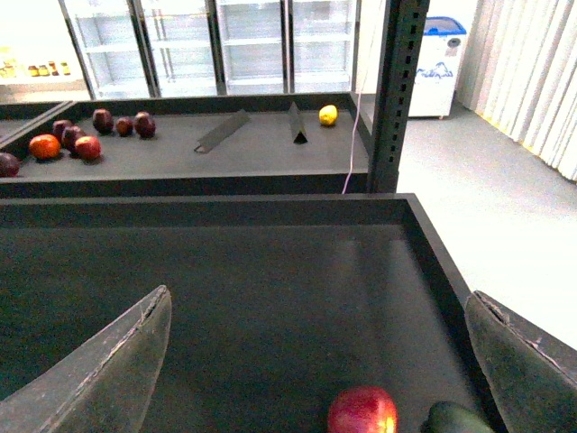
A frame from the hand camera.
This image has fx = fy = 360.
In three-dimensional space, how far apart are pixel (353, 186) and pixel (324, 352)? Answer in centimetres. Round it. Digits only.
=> 46
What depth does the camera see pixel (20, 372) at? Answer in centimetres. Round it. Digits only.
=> 53
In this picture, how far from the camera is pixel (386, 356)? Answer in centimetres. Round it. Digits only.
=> 54
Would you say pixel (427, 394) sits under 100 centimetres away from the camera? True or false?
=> True
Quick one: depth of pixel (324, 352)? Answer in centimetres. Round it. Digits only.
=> 55
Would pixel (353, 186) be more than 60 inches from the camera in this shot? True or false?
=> False
